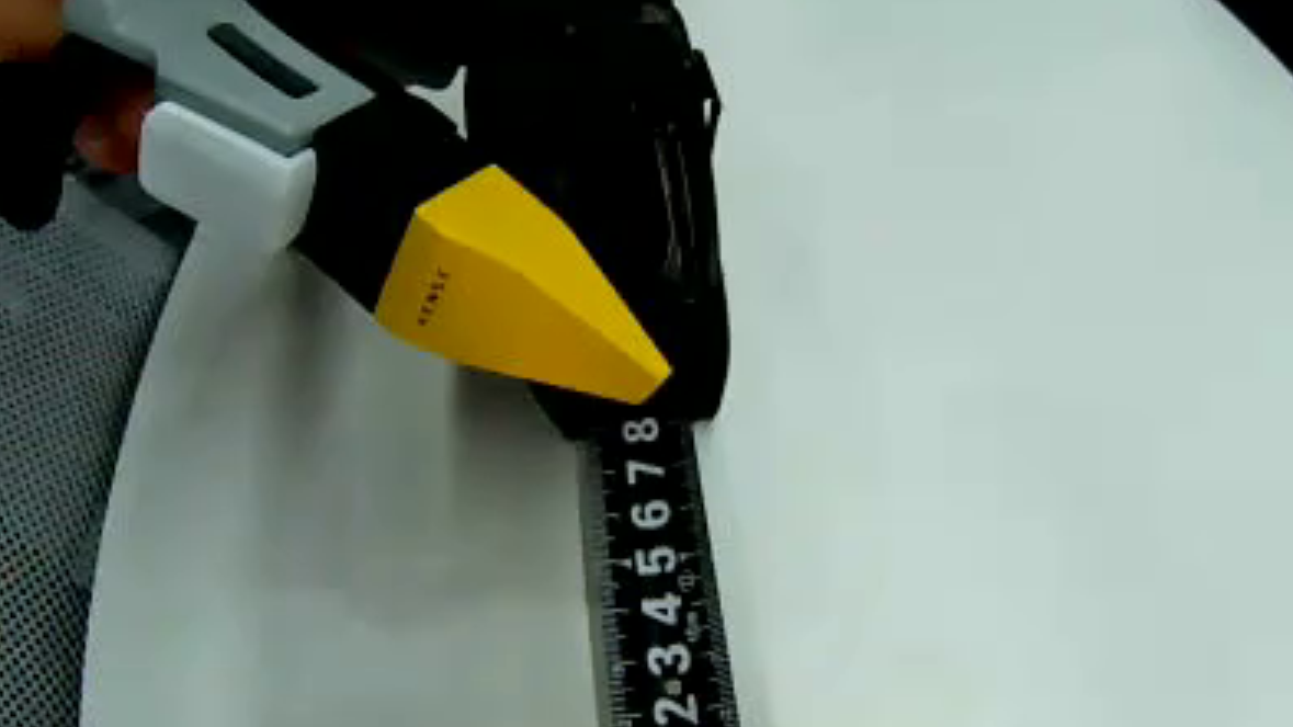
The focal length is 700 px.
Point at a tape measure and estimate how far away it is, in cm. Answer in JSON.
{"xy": [669, 705], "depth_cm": 11.0}
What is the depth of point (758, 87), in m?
0.227
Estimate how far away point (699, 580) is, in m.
0.122
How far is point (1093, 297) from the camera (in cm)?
17.4
